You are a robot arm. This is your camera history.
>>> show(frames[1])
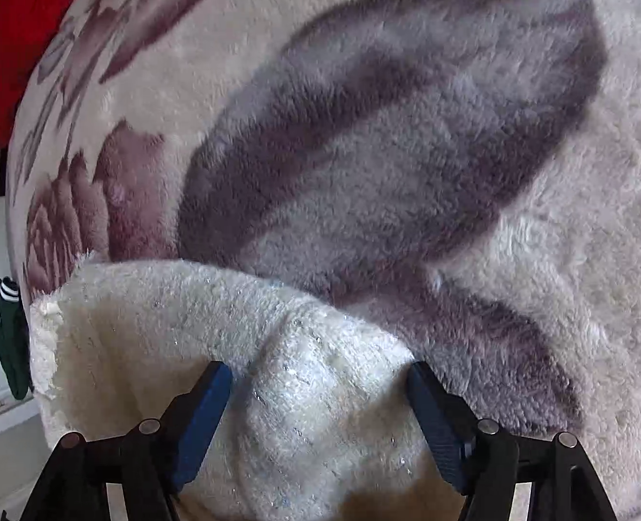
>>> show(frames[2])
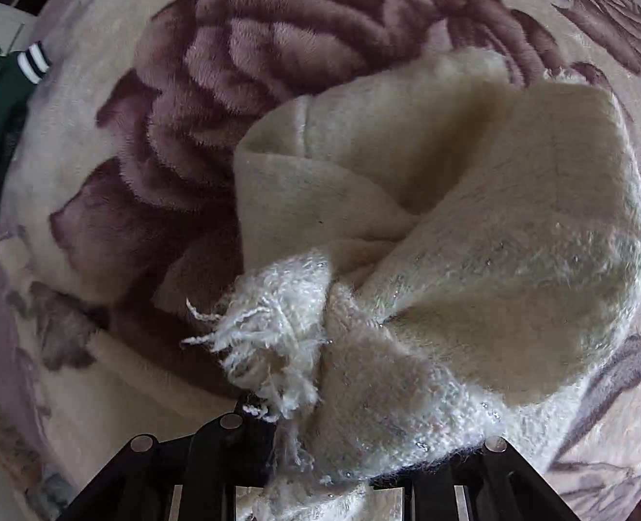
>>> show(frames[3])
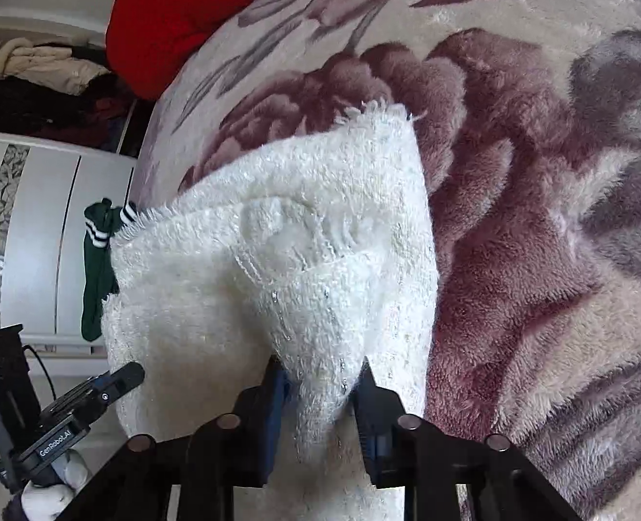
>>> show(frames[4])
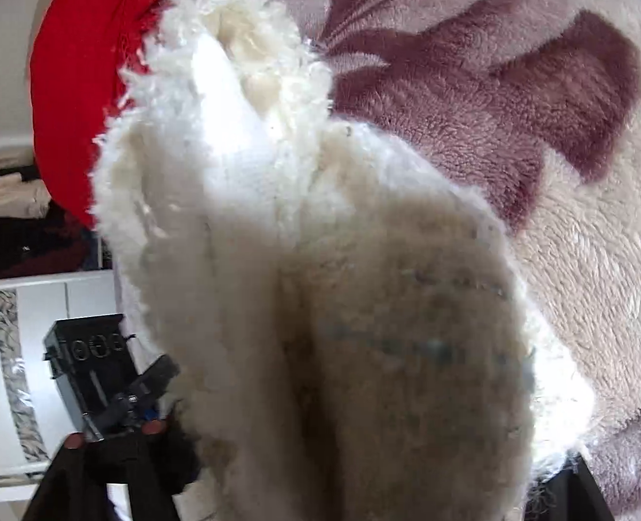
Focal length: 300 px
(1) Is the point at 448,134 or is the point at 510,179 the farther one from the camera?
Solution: point at 448,134
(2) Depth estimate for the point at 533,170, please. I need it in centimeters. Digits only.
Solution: 11.3
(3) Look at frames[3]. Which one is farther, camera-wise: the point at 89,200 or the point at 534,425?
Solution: point at 89,200
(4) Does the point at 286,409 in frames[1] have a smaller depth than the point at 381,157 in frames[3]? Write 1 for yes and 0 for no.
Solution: 1
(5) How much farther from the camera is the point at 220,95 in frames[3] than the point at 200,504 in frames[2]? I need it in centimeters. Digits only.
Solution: 40.3
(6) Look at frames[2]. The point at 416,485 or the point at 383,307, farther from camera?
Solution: point at 383,307
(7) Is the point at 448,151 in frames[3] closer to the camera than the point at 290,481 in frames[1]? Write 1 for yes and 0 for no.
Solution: 0
